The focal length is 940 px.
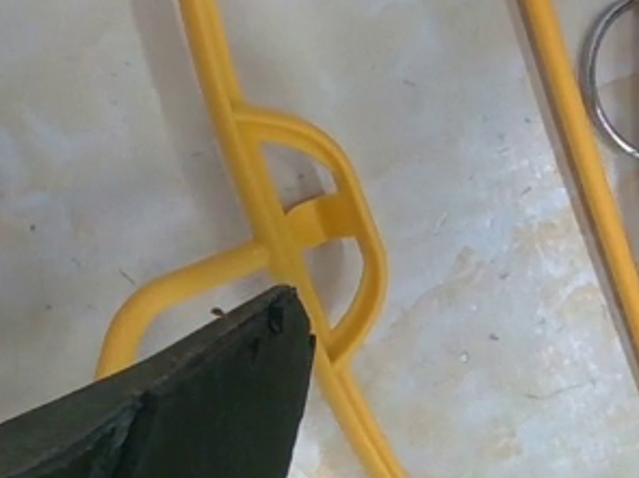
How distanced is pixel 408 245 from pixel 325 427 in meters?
0.05

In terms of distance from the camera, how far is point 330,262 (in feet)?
0.78

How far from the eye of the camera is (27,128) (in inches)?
8.88

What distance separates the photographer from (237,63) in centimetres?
23.2

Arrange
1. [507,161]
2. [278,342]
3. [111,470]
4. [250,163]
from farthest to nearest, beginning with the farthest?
[507,161] → [250,163] → [278,342] → [111,470]

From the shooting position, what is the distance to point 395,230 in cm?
24.2

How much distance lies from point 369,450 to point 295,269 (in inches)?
1.84

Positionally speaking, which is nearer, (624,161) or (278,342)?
(278,342)

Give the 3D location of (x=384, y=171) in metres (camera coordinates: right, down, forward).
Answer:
(0.017, -0.017, 0.240)

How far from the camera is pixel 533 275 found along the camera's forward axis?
9.84 inches

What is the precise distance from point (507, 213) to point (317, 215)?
51mm

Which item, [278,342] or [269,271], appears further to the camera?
[269,271]

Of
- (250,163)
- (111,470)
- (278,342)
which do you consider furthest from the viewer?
(250,163)

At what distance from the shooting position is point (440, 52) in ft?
0.79

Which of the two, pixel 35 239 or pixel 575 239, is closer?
pixel 35 239

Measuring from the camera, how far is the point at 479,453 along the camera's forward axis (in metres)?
0.25

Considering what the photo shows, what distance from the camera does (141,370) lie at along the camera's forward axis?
0.385 ft

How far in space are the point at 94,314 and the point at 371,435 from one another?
0.223ft

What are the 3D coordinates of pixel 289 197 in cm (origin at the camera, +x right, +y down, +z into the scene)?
(-0.6, -1.0, 23.6)

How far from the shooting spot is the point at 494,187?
24.6 centimetres

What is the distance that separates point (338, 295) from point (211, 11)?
0.244 ft

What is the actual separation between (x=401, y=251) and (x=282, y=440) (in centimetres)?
10.4

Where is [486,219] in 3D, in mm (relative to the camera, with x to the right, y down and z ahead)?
(44, -5, 246)
